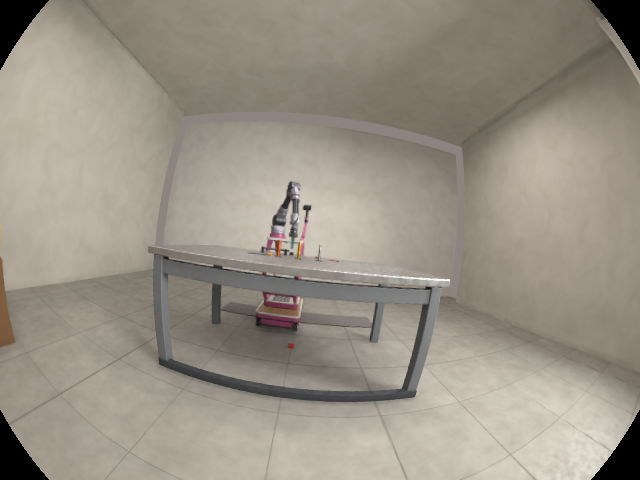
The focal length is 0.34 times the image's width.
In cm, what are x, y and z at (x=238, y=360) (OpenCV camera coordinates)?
(-64.0, 94.6, 145.1)

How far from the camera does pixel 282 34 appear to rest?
6.812ft

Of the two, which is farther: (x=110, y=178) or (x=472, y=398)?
(x=110, y=178)

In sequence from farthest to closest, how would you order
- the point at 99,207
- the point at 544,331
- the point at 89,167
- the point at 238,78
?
1. the point at 238,78
2. the point at 99,207
3. the point at 89,167
4. the point at 544,331

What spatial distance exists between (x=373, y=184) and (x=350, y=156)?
86.4 centimetres

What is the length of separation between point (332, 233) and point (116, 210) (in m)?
4.47

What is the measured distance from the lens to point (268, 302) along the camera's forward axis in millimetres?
2409

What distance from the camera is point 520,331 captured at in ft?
6.73

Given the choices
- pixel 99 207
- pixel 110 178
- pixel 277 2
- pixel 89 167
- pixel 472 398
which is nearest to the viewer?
pixel 472 398

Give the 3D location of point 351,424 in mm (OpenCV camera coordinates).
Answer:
(175, 1022, 897)

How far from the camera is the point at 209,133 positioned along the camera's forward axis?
15.680 ft

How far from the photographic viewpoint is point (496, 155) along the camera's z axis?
306.2cm

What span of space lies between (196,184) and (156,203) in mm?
1203

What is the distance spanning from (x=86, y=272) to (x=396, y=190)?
6476 mm

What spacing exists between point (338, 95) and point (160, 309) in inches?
168.22

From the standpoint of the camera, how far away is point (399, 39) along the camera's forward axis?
1932mm

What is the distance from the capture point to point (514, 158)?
2.58 meters

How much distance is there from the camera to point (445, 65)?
2.15 metres

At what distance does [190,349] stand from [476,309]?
4.65 meters

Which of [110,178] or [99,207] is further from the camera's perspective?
[110,178]

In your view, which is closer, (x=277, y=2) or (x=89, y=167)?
(x=277, y=2)

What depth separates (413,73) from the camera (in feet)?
8.38

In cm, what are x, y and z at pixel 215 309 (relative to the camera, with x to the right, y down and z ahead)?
(-110.2, 73.3, 204.1)
